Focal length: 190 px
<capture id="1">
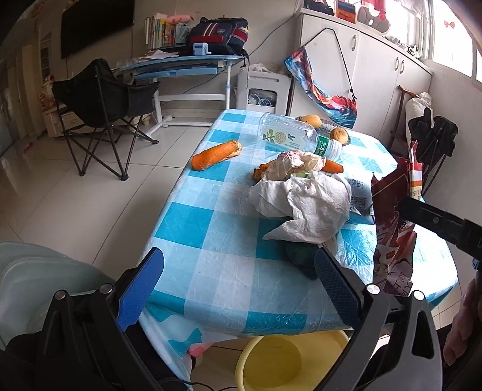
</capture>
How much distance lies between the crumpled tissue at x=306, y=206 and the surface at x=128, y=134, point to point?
The straight-line distance between the crumpled tissue at x=306, y=206 and the surface at x=128, y=134 is 1568 mm.

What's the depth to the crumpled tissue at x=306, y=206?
Seen from the camera, the crumpled tissue at x=306, y=206 lies at a depth of 172 mm.

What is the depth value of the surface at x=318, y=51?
The estimated depth of the surface at x=318, y=51 from the camera is 865 mm.

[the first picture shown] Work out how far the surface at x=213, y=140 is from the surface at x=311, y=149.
The 3D distance between the surface at x=213, y=140 and the surface at x=311, y=149 comes to 184 mm.

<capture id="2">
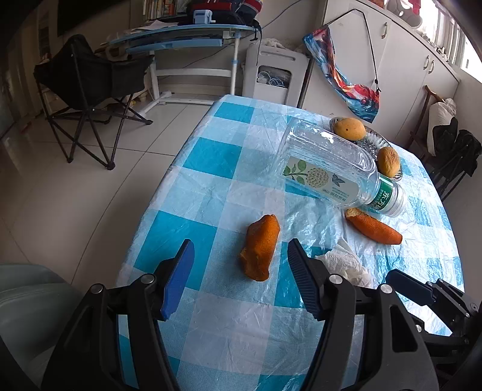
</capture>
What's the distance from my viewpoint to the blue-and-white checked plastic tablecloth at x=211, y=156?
The depth of the blue-and-white checked plastic tablecloth at x=211, y=156 is 201 mm.

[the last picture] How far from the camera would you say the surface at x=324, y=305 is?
Along the camera's viewing axis, the surface at x=324, y=305 is 61 mm out.

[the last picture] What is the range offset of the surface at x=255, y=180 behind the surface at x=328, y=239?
Depth-wise, the surface at x=255, y=180 exceeds the surface at x=328, y=239 by 34 mm.

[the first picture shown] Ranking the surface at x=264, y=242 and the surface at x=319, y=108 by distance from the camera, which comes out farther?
Given the surface at x=264, y=242 and the surface at x=319, y=108, the farther one from the lens is the surface at x=319, y=108.

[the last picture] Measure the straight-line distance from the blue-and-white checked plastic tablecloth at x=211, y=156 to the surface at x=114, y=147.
The estimated distance from the surface at x=114, y=147 to the blue-and-white checked plastic tablecloth at x=211, y=156 is 813 mm.

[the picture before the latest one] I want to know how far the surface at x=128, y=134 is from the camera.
Relative to the camera, the surface at x=128, y=134 sits at a depth of 1283 mm.

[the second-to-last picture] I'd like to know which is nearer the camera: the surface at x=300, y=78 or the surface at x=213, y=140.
Depth-wise, of the surface at x=300, y=78 and the surface at x=213, y=140, the nearer is the surface at x=213, y=140.

